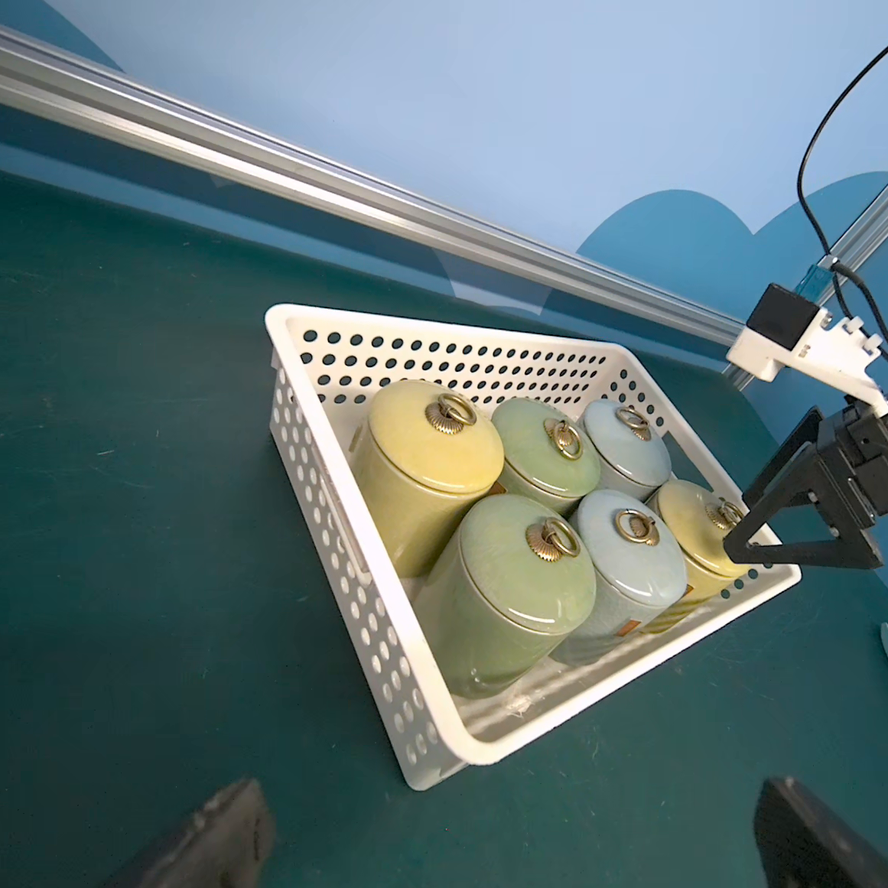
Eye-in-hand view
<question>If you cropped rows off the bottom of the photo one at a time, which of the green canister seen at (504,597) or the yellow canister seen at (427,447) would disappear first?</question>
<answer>the green canister</answer>
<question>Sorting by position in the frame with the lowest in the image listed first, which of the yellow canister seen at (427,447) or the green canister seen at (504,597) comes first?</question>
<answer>the green canister</answer>
